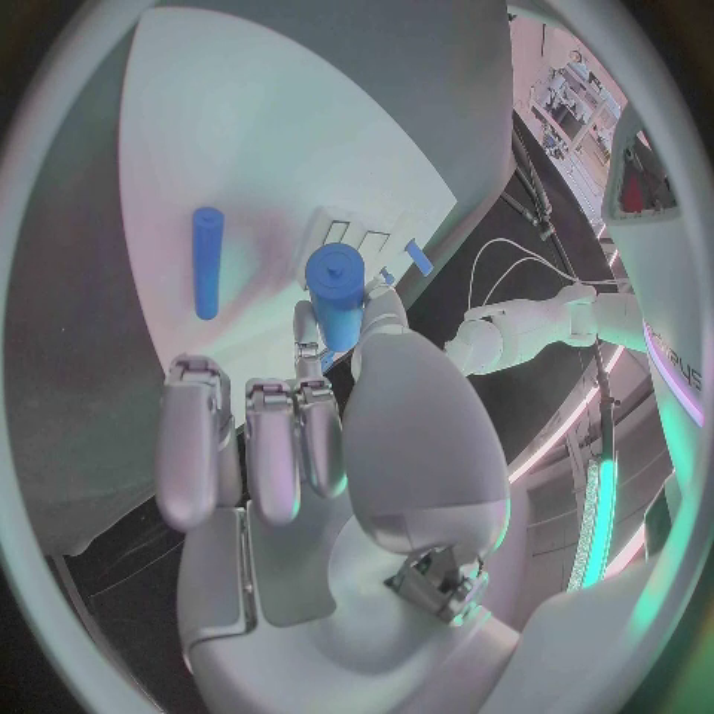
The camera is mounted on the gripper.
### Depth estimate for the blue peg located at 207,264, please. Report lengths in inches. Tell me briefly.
That's 3 in.

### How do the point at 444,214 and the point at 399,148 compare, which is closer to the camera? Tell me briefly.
The point at 399,148 is closer to the camera.

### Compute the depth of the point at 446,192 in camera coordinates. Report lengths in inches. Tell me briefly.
Around 9 in.

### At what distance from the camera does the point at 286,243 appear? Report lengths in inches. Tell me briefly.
5 in from the camera.

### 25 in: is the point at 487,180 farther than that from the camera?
No.

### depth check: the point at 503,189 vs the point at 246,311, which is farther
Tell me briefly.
My answer is the point at 503,189.

